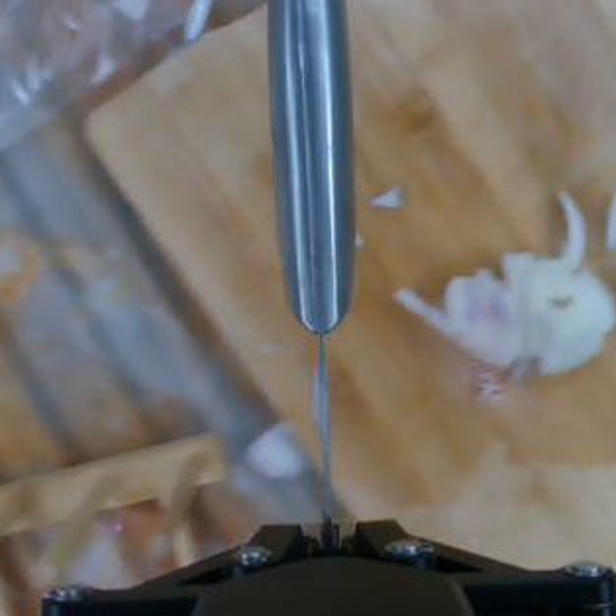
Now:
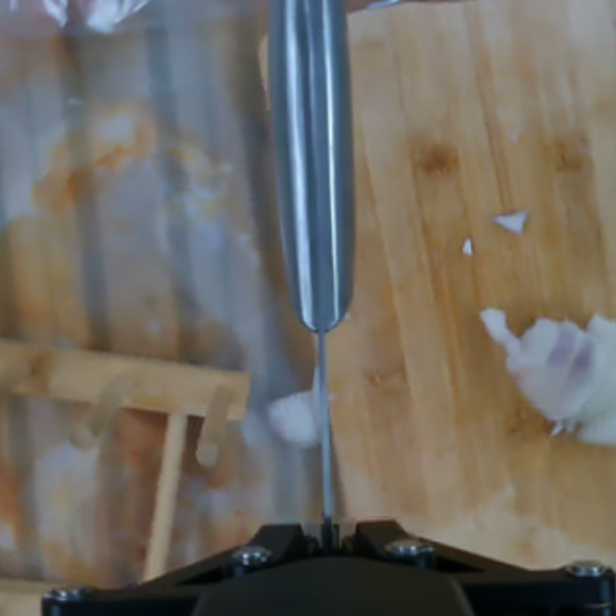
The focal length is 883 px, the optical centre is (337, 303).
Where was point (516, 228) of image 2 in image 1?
[396, 203]
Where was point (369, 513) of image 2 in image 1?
[370, 515]
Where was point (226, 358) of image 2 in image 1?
[189, 424]
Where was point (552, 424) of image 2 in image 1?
[507, 371]
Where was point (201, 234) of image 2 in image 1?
[118, 323]
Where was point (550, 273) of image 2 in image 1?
[447, 230]
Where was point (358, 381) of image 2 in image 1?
[309, 402]
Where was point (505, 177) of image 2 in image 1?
[365, 159]
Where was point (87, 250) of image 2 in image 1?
[25, 378]
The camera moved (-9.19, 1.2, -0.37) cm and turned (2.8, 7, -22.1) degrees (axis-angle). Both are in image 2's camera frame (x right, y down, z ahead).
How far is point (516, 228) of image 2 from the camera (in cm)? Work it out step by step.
In image 1: (396, 203)
Lens distortion: small
Without the rotation = (396, 203) rotated by (-2.8, -7, 22.1) degrees = (315, 255)
Disparity in x = 315 - 516 = -201 px
Pixels from centre = 315 - 337 = -22 px
Depth = (focal length * move right - pixels from centre * move ahead) / disparity = (883 * (-9.19) - (-22) * (-0.37)) / (-201) = (-8114.77 - 8.14) / (-201) = -8122.91 / (-201) = 40.4 cm
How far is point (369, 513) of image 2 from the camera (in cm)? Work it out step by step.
In image 1: (370, 515)
Lens distortion: small
Without the rotation = (370, 515) rotated by (-2.8, -7, 22.1) degrees = (172, 538)
Disparity in x = 172 - 369 = -197 px
Pixels from centre = 172 - 337 = -165 px
Depth = (focal length * move right - pixels from centre * move ahead) / disparity = (883 * (-9.19) - (-165) * (-0.37)) / (-197) = (-8114.77 - 61.05) / (-197) = -8175.82 / (-197) = 41.5 cm
